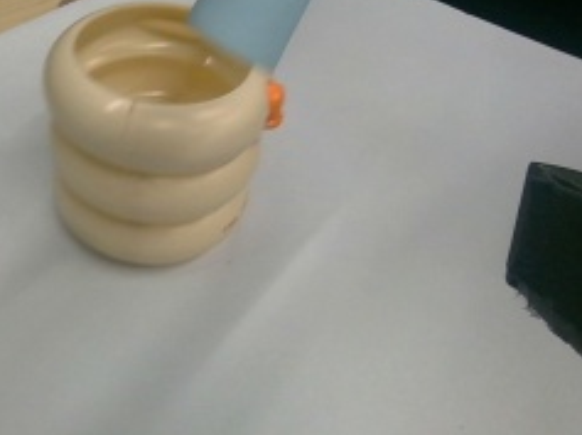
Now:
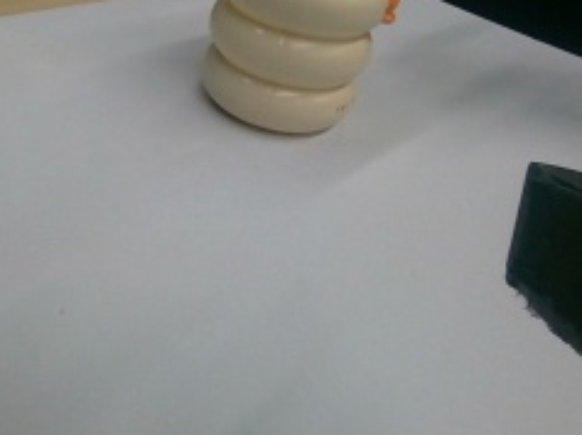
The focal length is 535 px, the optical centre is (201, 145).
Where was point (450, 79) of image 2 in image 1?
[371, 103]
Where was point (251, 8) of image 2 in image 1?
[86, 147]
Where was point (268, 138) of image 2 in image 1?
[145, 269]
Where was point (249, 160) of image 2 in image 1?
[118, 318]
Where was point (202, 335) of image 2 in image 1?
out of view
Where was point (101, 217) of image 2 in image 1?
out of view
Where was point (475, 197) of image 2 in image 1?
[394, 307]
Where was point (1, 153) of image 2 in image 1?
out of view
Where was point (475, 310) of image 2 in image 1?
out of view
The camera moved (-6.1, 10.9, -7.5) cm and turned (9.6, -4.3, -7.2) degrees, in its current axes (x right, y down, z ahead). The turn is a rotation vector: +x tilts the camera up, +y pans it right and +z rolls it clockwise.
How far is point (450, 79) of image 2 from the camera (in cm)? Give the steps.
In image 1: (371, 103)
Lens distortion: small
Without the rotation = (371, 103) rotated by (-9.6, 4.3, 7.2) degrees = (416, 218)
Disparity in y = 218 - 79 = 139 px
Pixels from centre = 218 - 145 = 73 px
Depth = (focal length × move down - pixels from centre × move ahead) / disparity = (535 × 10.9 - 73 × (-7.5)) / 139 = (5831.5 - (-547.5)) / 139 = 6379 / 139 = 45.9 cm
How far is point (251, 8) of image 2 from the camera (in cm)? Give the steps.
In image 1: (86, 147)
Lens distortion: small
Without the rotation = (86, 147) rotated by (-9.6, 4.3, 7.2) degrees = (121, 225)
Disparity in y = 225 - 8 = 217 px
Pixels from centre = 225 - 145 = 80 px
Depth = (focal length × move down - pixels from centre × move ahead) / disparity = (535 × 10.9 - 80 × (-7.5)) / 217 = (5831.5 - (-600)) / 217 = 6431.5 / 217 = 29.6 cm
